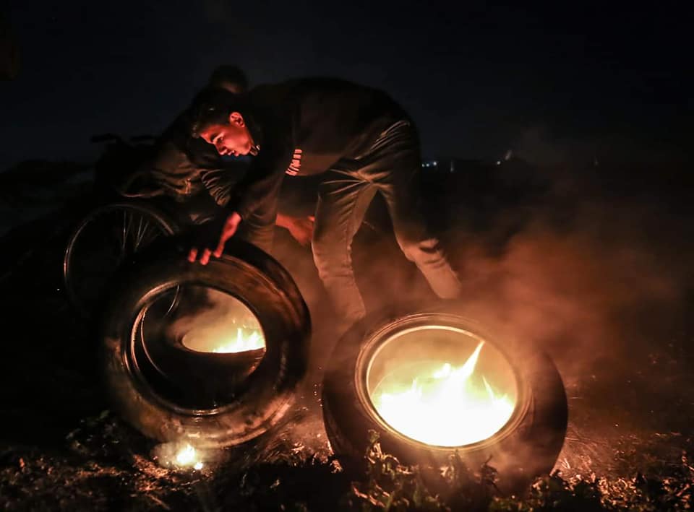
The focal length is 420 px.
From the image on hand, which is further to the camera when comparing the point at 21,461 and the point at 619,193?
the point at 619,193

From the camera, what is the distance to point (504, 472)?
214cm

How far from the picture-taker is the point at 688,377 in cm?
316

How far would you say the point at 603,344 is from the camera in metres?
3.54

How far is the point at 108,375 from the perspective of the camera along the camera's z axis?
8.26ft

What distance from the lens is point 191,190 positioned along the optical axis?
4180mm

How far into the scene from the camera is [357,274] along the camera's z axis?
494cm

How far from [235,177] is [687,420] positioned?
165 inches

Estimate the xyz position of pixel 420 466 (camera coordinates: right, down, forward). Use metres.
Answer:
(0.38, 1.08, 2.15)

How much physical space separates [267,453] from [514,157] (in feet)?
36.7

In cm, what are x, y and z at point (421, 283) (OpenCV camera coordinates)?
(84, 31, 471)

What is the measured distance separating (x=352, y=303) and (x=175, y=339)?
5.10 feet

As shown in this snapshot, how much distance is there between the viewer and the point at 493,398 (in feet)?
9.35

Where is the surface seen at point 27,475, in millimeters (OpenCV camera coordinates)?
(-1839, 1266, 2402)

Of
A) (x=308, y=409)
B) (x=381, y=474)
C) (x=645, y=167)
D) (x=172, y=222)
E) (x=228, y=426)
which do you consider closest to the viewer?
(x=381, y=474)

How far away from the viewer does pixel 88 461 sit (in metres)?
2.54

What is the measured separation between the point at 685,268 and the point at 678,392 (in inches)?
91.9

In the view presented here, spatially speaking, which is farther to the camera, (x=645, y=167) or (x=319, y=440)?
(x=645, y=167)

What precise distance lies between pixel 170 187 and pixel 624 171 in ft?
30.8

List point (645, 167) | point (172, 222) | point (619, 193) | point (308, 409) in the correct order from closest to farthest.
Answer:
point (308, 409), point (172, 222), point (619, 193), point (645, 167)

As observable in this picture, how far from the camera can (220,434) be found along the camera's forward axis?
8.46 feet

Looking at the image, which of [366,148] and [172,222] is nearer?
[366,148]

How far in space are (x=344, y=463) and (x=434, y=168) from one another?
32.6 feet
